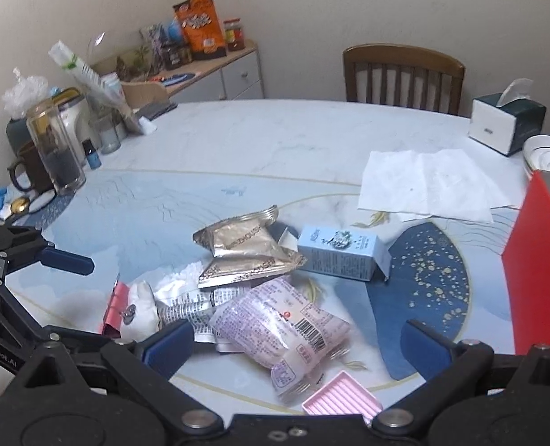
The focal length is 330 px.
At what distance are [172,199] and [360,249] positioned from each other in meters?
0.284

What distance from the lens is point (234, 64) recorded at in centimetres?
112.1

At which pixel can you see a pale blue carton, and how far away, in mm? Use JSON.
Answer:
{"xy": [342, 252], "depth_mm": 289}

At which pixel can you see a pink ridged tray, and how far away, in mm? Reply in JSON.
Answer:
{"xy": [342, 400], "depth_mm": 212}

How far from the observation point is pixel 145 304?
0.252m

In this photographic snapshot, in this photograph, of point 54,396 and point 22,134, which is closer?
point 54,396

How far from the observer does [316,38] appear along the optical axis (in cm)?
114.9

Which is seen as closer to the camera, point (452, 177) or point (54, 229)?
point (452, 177)

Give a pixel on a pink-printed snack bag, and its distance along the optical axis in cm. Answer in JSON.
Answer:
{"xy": [279, 328], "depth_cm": 22.5}

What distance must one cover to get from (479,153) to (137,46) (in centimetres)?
110.0

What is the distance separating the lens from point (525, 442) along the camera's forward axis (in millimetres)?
34

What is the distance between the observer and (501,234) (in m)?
0.318

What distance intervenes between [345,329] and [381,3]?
119.0 centimetres

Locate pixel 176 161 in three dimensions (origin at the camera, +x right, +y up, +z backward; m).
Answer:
(-0.168, 0.106, -0.547)

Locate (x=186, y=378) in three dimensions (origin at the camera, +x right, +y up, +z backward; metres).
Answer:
(-0.075, -0.126, -0.245)

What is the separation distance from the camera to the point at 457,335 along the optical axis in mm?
237

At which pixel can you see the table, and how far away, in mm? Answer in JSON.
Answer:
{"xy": [260, 141], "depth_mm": 558}

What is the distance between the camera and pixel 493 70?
950 mm

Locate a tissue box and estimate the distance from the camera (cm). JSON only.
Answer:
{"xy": [506, 123], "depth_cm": 41.5}

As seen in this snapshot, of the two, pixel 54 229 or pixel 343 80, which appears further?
pixel 343 80

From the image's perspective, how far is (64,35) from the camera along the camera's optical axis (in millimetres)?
764

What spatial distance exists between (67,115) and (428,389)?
2.436ft

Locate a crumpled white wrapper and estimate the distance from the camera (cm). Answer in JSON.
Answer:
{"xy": [189, 302], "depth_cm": 28.0}
